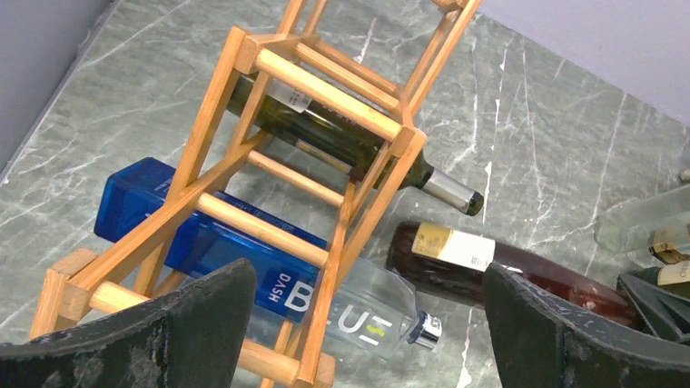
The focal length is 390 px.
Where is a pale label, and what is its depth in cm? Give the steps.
Position in the image: (463, 249)
Endpoints: (416, 236), (492, 257)
Span in pixels = √((492 − 416)² + (257 − 236)²) = 79 px
Physical span ≈ 7.5 cm
Depth = focal length × physical span / span in pixels = 390 × 7.5 / 79 = 37.0 cm
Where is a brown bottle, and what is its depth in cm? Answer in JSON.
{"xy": [439, 256], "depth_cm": 37.8}
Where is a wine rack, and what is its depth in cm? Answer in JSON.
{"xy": [81, 288], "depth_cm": 16.2}
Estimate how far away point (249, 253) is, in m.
0.290
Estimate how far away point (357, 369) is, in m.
0.424
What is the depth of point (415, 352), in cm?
45.2
